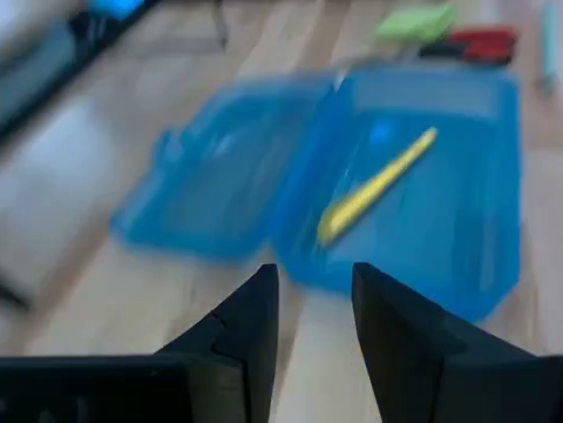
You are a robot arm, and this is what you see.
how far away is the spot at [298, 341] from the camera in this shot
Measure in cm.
roughly 22.4 cm
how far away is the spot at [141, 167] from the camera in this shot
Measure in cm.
roughly 36.5 cm
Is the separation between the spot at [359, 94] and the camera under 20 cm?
no
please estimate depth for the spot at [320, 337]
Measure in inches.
roughly 8.8 in
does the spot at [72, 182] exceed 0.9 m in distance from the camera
no
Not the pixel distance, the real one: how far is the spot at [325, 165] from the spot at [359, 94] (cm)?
roughly 8.5 cm
